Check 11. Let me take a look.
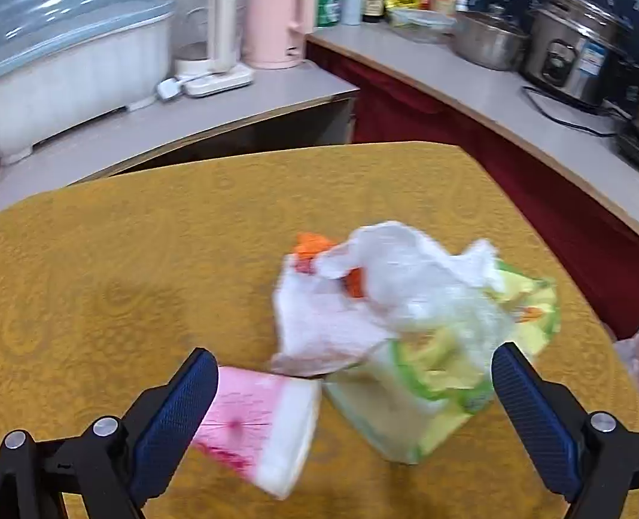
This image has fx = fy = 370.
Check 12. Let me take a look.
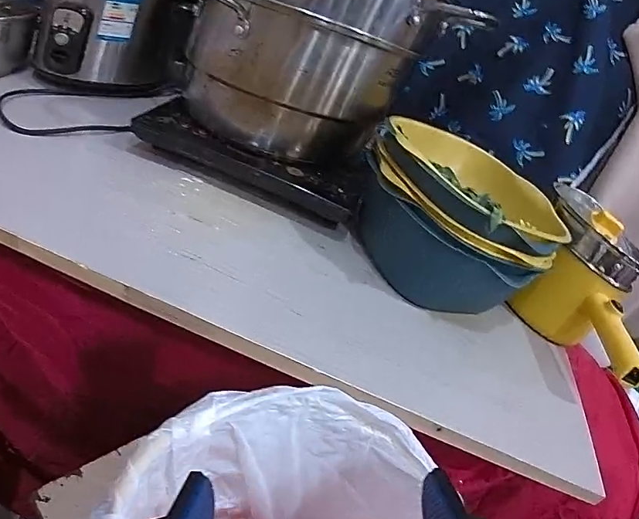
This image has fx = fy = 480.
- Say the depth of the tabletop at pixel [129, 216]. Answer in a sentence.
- The camera depth at the tabletop at pixel [129, 216] is 425 millimetres.
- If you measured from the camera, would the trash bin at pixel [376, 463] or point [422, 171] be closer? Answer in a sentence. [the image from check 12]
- In the depth comparison of the trash bin at pixel [376, 463] and point [422, 171], the closer one is the trash bin at pixel [376, 463].
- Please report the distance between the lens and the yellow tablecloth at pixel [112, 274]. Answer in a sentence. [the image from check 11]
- Measured from the camera, the yellow tablecloth at pixel [112, 274] is 311 millimetres away.
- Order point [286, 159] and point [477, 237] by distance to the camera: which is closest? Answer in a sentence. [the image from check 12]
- Measured from the camera, the closer of point [286, 159] and point [477, 237] is point [477, 237].
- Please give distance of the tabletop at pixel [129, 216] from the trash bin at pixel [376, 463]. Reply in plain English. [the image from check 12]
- Straight-line distance, the tabletop at pixel [129, 216] to the trash bin at pixel [376, 463]: 314 millimetres.
